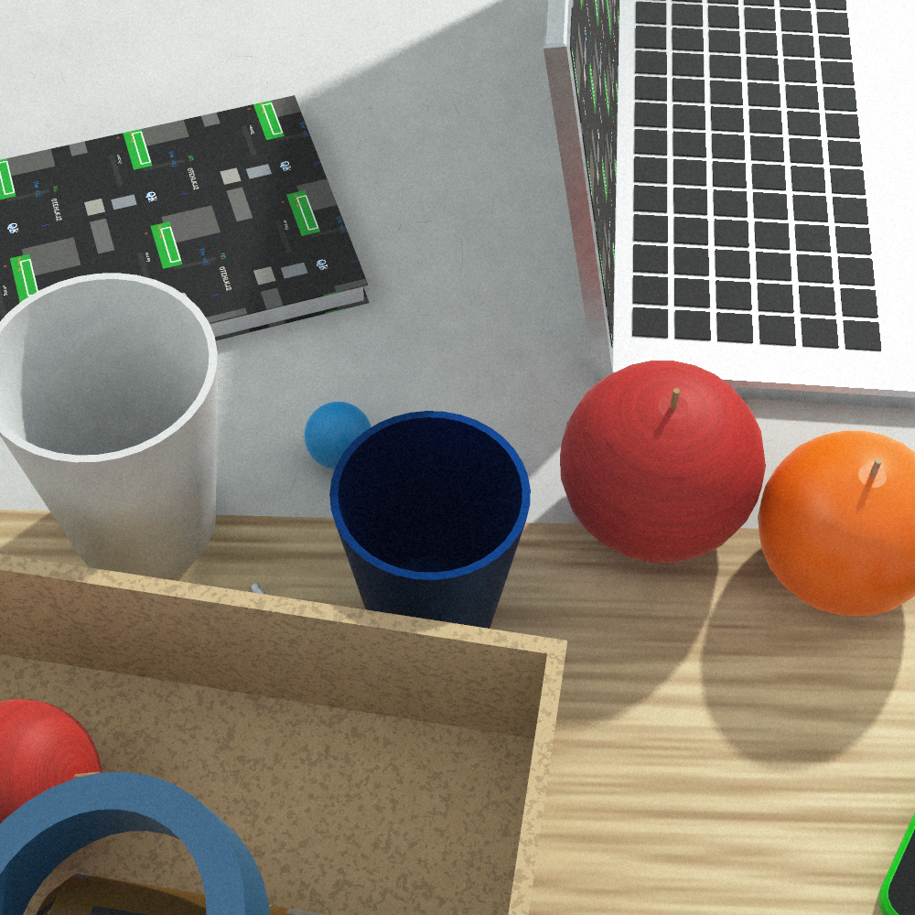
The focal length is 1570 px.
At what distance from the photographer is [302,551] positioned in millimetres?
653

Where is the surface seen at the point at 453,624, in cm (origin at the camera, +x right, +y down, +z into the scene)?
(-0.1, 5.8, 55.0)

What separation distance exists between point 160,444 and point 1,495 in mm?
147

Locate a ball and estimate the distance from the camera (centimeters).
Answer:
(333,431), 65.6 centimeters

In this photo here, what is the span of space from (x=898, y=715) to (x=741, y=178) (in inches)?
10.97

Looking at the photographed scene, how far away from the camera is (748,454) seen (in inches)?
23.91

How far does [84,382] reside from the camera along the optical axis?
24.76 inches

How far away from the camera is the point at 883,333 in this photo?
0.708 meters

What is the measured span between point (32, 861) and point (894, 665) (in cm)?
33.7

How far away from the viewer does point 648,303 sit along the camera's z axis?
0.716 m

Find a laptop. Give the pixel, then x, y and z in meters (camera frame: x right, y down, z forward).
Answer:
(744, 188), at (0.138, -0.129, 0.757)

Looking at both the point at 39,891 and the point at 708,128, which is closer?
the point at 39,891

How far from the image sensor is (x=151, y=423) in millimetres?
654

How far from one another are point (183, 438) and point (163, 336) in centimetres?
6.4

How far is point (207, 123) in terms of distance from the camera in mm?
776

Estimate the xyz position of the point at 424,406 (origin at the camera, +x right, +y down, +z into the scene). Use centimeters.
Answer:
(-1.5, -2.3, 69.7)

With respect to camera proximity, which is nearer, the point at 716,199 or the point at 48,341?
the point at 48,341

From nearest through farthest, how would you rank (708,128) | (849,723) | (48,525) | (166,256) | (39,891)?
(39,891) → (849,723) → (48,525) → (166,256) → (708,128)

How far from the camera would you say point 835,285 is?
724mm
